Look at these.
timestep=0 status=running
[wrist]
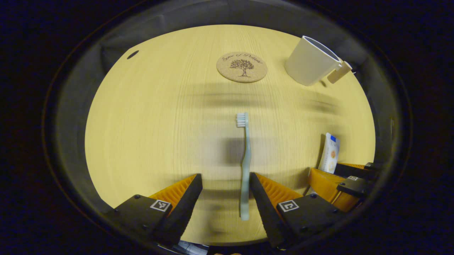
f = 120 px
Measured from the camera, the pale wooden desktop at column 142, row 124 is 13.6cm away.
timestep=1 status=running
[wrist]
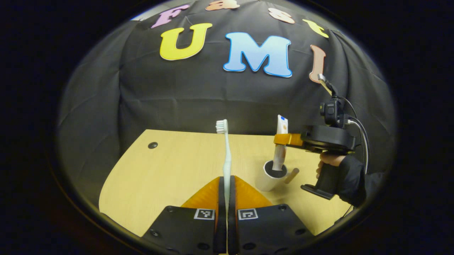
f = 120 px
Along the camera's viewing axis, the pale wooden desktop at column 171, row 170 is 39.9cm out.
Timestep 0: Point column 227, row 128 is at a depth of 13.6cm.
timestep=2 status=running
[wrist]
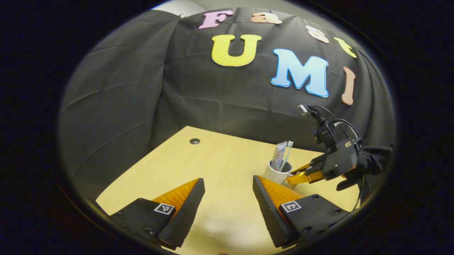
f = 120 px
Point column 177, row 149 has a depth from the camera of 52.1cm.
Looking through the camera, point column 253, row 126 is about 79.2cm away.
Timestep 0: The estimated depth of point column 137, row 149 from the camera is 12.8cm.
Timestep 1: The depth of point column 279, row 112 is 69.7cm.
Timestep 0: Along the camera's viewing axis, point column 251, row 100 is 14.3cm out.
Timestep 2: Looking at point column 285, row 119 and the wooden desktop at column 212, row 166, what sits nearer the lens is the wooden desktop at column 212, row 166.
